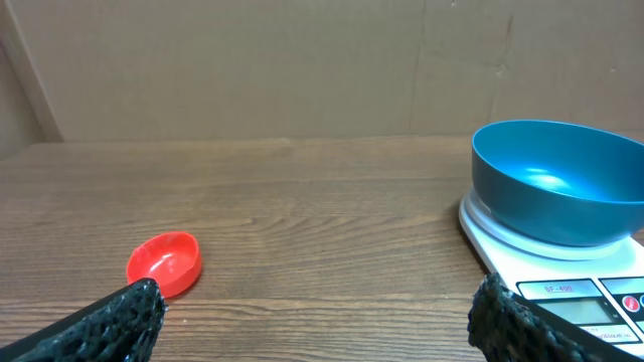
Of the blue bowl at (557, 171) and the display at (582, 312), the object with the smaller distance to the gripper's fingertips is the display.
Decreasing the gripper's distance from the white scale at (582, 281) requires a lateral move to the right.
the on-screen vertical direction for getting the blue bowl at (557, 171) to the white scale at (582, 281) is down
